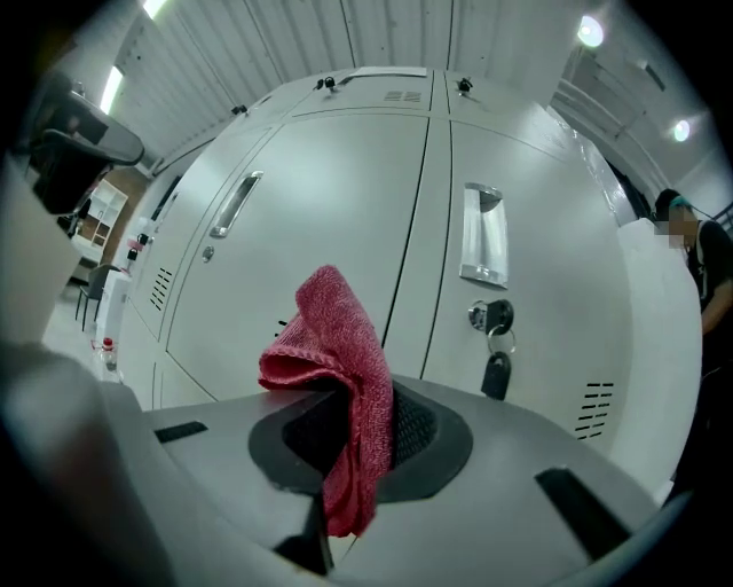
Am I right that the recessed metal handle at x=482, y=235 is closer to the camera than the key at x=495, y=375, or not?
No
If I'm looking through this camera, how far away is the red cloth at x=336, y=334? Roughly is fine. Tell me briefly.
Approximately 83 millimetres.
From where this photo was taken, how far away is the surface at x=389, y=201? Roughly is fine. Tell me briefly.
149 millimetres or so.
